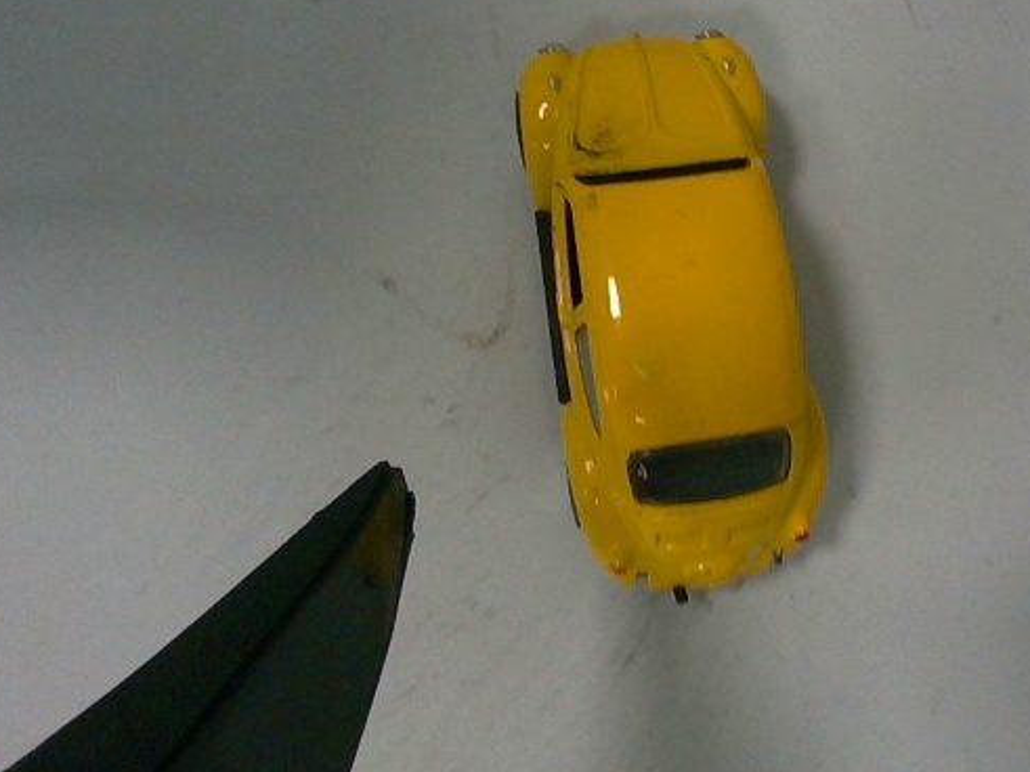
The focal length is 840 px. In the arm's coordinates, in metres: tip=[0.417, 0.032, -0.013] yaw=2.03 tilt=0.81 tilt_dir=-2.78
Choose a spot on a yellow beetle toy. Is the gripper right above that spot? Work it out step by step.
Yellow beetle toy: pixel (670, 317)
Going straight down, the gripper lands at: (673, 482)
Offset right in the image: about -0.001 m
Offset up in the image: about 0.024 m
Image right, in the arm's axes = (cos(yaw), sin(yaw)) = (cos(2.03), sin(2.03)) = (-0.443, 0.896)
Image up, in the arm's axes = (-sin(yaw), cos(yaw)) = (-0.896, -0.443)
Move = offset right * image right + offset up * image up = -0.001 * (-0.443, 0.896) + 0.024 * (-0.896, -0.443) = (-0.021, -0.012) m
Target = tip + move = (0.417, 0.032) + (-0.021, -0.012) = (0.396, 0.020) m
Length of the move = sqrt((-0.021)^2 + (-0.012)^2) = 0.024 m
Lined up (within 0.02 m)? 0.024 >= 0.02, so no
